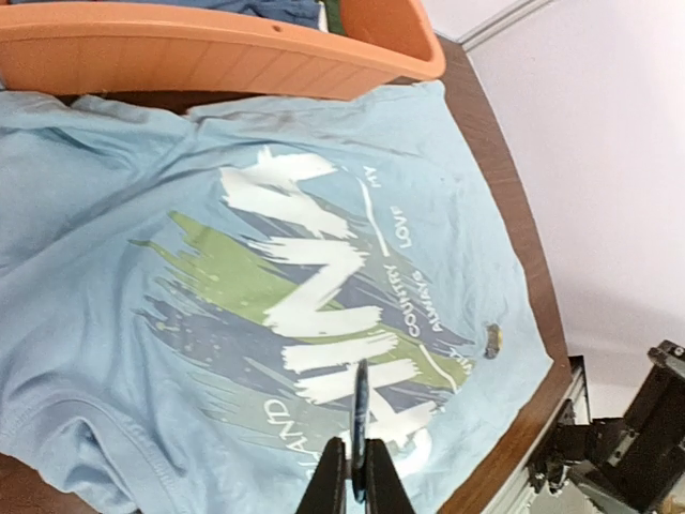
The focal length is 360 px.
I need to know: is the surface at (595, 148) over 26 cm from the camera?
Yes.

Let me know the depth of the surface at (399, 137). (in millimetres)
The surface at (399, 137) sits about 385 mm away.

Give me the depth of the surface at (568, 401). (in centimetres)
I'd estimate 54.8 cm.

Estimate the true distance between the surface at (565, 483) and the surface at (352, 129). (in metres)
Somewhere around 0.683 m.

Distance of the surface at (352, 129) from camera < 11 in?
No.

